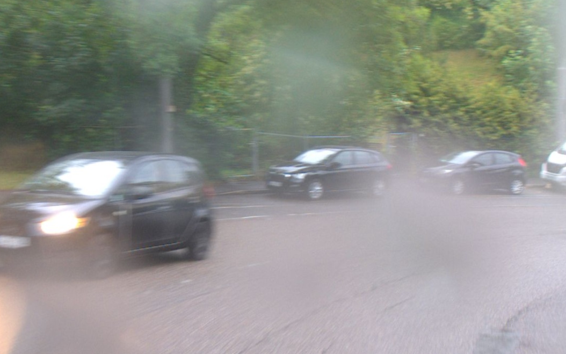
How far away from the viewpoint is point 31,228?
34.9 ft

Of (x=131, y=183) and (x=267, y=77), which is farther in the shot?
(x=267, y=77)

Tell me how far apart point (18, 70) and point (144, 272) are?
66.0 feet

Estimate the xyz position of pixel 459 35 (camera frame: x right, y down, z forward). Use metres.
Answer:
(10.20, -7.80, 51.14)

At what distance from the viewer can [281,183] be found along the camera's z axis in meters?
24.9

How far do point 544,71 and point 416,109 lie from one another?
25.7 ft

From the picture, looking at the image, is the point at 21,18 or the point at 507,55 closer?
the point at 21,18

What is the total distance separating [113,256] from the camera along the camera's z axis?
36.2ft

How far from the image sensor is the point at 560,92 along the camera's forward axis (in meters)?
35.3

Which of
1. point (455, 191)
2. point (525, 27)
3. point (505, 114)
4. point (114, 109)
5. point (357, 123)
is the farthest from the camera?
point (525, 27)

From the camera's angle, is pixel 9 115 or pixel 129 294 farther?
pixel 9 115

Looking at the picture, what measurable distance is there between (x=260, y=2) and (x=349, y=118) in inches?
396

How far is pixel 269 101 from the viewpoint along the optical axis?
108ft

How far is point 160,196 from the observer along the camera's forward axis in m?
11.9

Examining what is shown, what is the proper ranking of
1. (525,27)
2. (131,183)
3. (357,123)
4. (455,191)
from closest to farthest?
(131,183) < (455,191) < (357,123) < (525,27)

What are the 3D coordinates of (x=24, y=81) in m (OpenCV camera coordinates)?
(-8.45, -2.97, 28.00)

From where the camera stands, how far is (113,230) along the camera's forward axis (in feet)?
35.7

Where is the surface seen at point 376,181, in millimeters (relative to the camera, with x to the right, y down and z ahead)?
(2848, 131, 26749)

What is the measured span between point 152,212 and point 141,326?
3882 millimetres

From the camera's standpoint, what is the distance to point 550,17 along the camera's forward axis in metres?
40.7

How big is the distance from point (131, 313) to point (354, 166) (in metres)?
18.0

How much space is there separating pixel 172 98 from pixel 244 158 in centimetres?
571

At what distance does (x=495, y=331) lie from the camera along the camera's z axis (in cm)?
905
